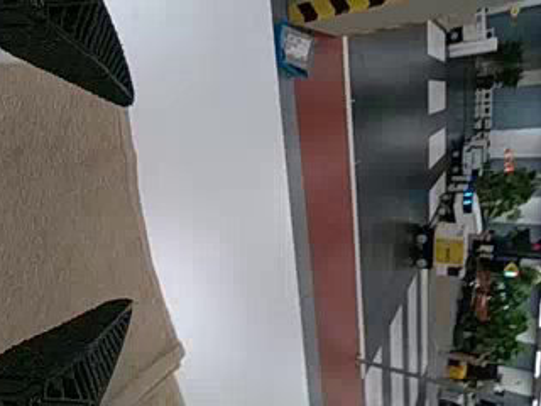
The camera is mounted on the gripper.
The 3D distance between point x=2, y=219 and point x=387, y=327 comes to 461 cm.
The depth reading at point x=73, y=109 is 29 cm.
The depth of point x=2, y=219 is 26 cm.
